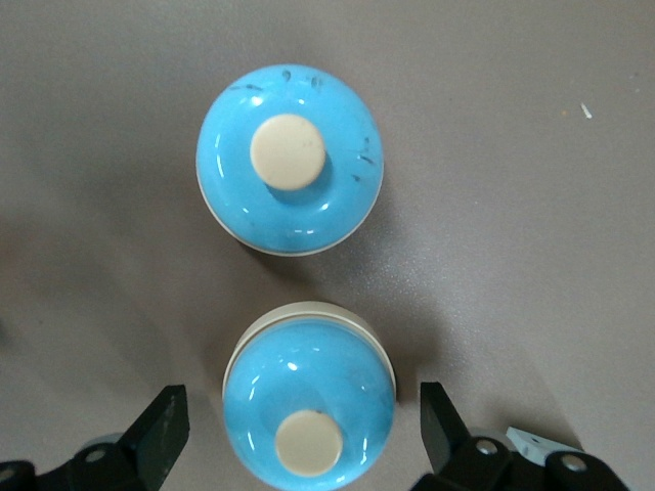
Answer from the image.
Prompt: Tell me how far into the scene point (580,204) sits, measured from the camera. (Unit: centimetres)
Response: Its depth is about 15.1 centimetres.

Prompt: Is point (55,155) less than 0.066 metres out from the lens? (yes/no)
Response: No.

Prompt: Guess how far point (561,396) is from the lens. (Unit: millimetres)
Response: I'd say 159 millimetres.

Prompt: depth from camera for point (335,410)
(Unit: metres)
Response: 0.117 metres or so.

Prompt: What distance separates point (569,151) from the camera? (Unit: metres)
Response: It's about 0.149 metres away.

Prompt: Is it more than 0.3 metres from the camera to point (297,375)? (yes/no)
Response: No.

